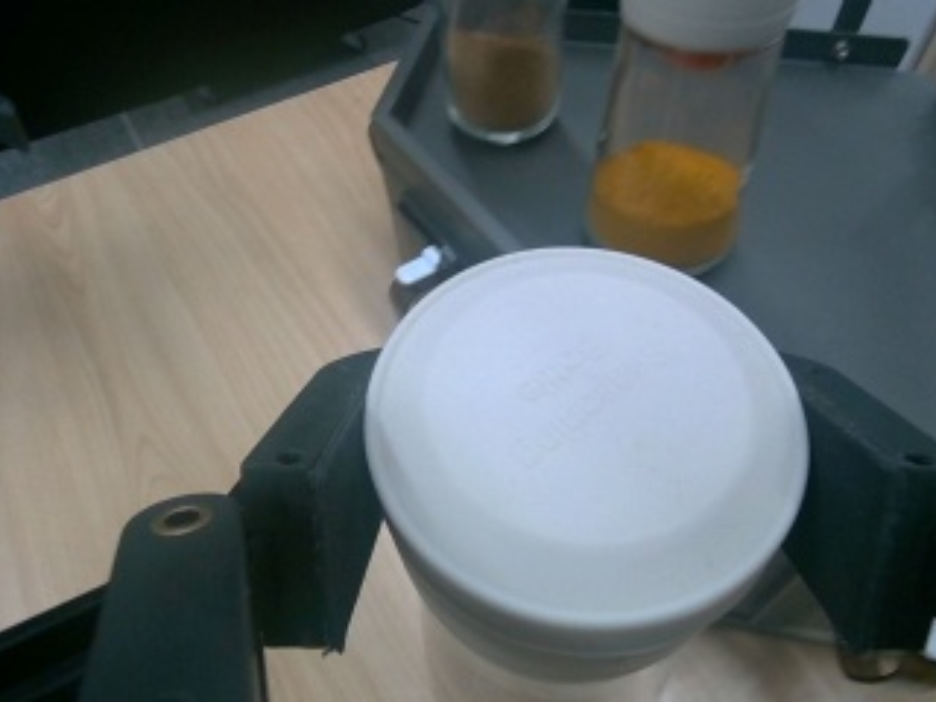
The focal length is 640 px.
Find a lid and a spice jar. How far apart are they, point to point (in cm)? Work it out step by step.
Lid: pixel (586, 434), depth ≈ 8.7 cm
Spice jar: pixel (697, 45), depth ≈ 20.6 cm
Offset in the image plane ≈ 12.2 cm
Depth offset = 20.6 − 8.7 = 11.9 cm
Straight-line distance = √(offset in the image plane² + depth offset²) = √(12.2² + 11.9²) = 17.0 cm
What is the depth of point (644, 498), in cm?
8.1
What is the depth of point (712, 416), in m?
0.088
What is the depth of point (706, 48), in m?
0.207
